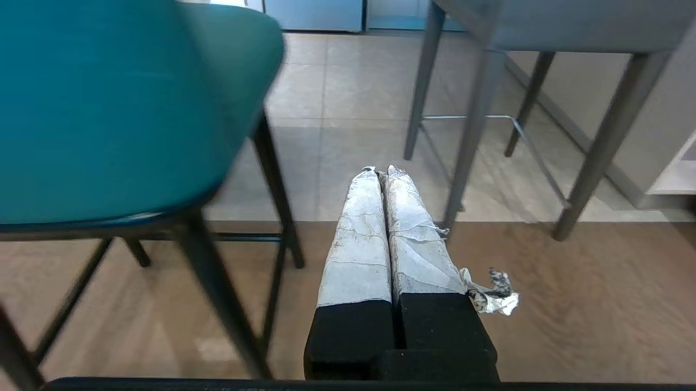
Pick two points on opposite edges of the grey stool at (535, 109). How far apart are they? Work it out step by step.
Actual size: about 60.1 cm
Edges: (414, 96), (633, 121)
Size in pixels = sqrt((633 - 414)^2 + (121 - 96)^2) = 220 px
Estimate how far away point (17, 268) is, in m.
0.932
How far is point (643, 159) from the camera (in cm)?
108.5
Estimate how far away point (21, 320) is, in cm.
82.8
